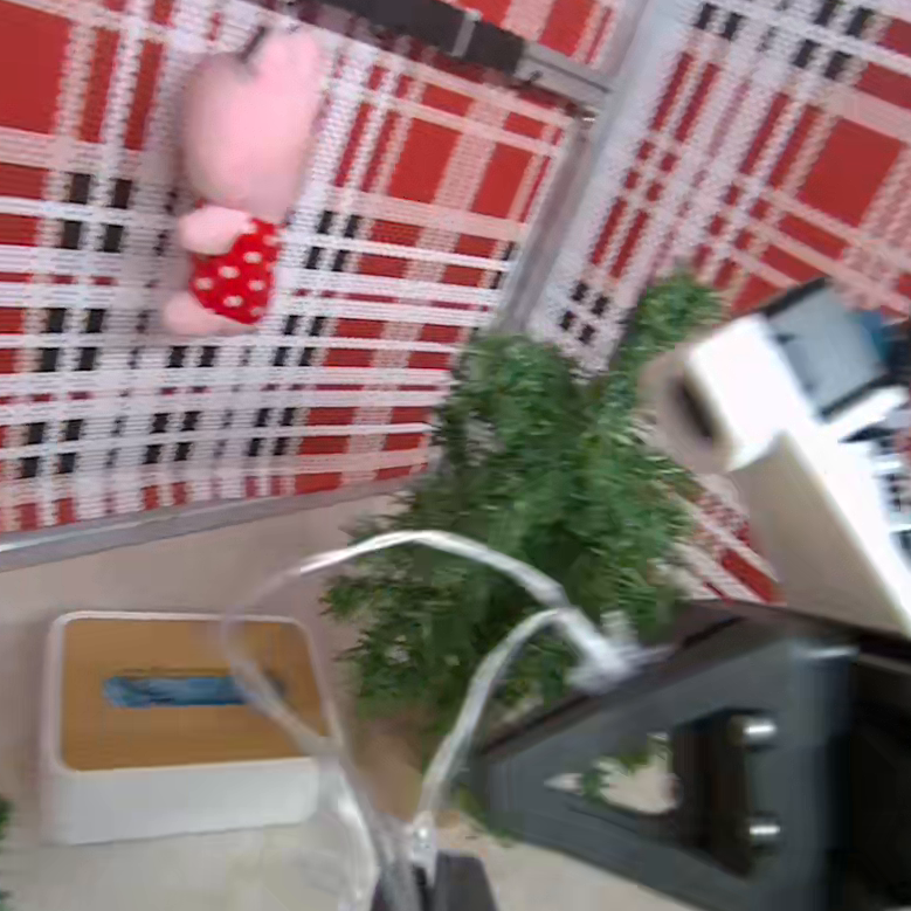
The tissue box measures 142 mm across.
The tissue box sits 493 mm from the camera.
